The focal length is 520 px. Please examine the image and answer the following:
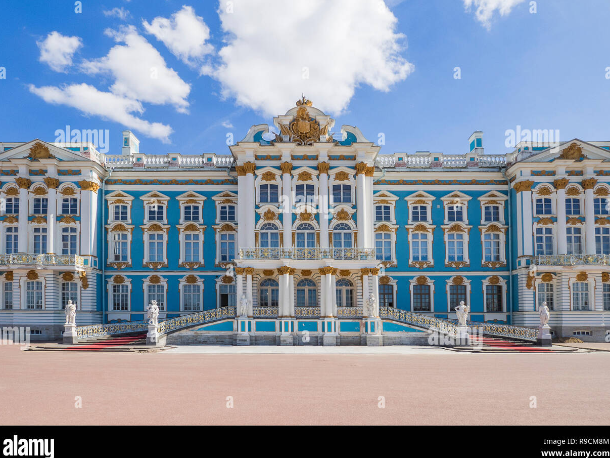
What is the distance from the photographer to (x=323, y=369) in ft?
59.7

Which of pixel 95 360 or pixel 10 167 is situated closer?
pixel 95 360

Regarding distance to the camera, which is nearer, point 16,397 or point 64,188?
point 16,397

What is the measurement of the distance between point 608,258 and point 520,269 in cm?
571

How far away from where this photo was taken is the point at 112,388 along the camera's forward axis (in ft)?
44.0

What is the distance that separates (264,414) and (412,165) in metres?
30.3

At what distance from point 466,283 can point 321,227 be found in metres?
11.7

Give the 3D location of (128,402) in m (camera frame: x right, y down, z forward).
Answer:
(-3.89, 3.81, 11.43)

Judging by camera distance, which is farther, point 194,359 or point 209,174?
point 209,174

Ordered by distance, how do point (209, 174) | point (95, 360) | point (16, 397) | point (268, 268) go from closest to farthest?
point (16, 397), point (95, 360), point (268, 268), point (209, 174)

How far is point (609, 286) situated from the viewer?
35.1 m

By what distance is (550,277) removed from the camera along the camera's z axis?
34.6 meters

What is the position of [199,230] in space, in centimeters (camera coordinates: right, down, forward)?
(-758, 11, 3711)

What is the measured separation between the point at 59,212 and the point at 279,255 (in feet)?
52.2

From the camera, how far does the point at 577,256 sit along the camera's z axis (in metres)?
34.3

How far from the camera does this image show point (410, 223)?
1473 inches

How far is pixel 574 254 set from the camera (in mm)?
34708

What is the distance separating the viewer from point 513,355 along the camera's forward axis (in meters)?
24.6

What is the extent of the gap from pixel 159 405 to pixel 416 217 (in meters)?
29.2

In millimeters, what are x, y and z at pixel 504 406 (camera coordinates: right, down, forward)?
(4221, 3760, 10961)

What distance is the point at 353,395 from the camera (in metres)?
12.4

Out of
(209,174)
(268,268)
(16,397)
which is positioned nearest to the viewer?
(16,397)

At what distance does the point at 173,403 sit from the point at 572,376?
12.2m
